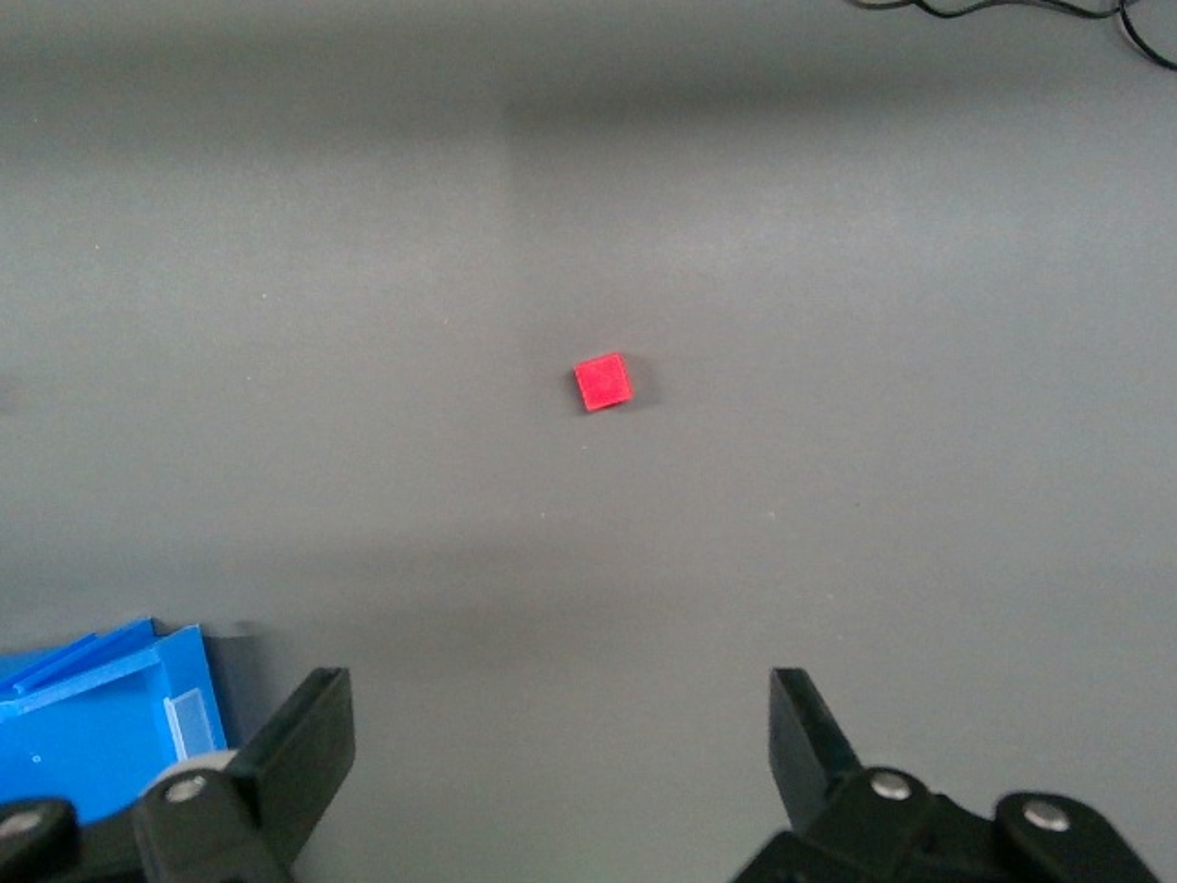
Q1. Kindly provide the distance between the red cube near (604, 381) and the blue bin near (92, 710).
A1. 19.8 inches.

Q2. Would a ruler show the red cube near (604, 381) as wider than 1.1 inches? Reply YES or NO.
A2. YES.

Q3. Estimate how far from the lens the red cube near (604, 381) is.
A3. 22.7 inches.

